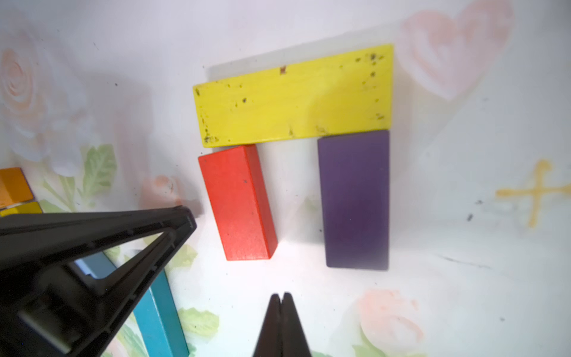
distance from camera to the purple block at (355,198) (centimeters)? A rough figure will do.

The range from the camera to the purple block at (355,198) is 9 cm.

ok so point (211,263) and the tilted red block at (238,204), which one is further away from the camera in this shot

Checking point (211,263) against the tilted red block at (238,204), the farther from the camera turns out to be point (211,263).

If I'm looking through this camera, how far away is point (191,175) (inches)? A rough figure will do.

Along the camera's viewing axis, point (191,175) is 5 in out.

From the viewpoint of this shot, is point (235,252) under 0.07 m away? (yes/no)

no

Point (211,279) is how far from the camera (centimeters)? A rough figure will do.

The distance between the lens and point (211,279) is 15 cm.

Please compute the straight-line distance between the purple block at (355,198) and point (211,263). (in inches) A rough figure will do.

Measured in 3D, the distance from the purple block at (355,198) to point (211,263) is 4 in.

